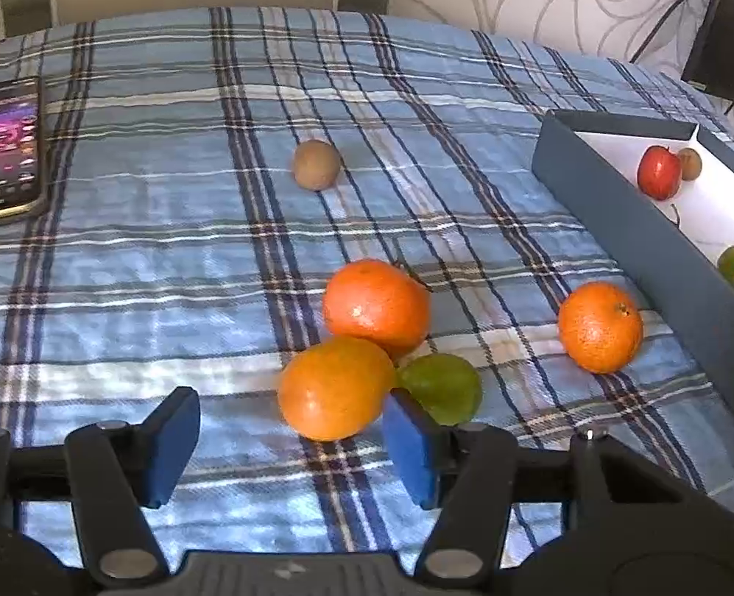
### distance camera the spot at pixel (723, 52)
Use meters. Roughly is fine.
0.60

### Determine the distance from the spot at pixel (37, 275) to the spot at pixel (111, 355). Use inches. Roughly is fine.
2

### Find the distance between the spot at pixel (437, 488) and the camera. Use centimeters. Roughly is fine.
10

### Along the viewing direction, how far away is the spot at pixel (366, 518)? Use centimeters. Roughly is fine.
15

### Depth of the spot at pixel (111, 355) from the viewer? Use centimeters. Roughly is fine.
18

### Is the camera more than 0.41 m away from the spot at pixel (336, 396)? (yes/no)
No.

